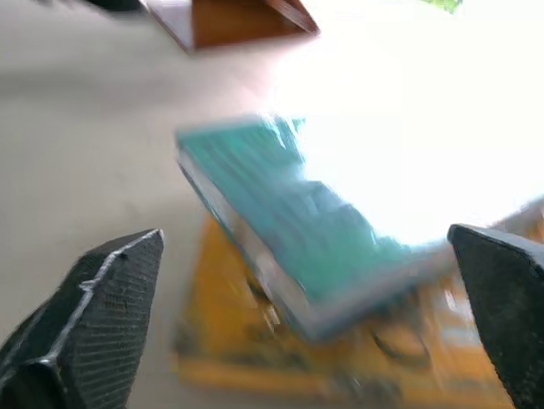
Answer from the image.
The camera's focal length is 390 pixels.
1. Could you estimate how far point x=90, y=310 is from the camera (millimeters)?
Somewhere near 65 mm.
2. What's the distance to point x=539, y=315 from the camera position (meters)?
Close to 0.069 m.
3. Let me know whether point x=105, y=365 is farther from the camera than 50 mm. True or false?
True
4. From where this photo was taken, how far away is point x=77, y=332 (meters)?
Somewhere near 0.061 m.
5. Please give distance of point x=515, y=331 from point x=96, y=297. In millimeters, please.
That's roughly 78 mm.
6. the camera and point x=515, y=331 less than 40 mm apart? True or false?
False
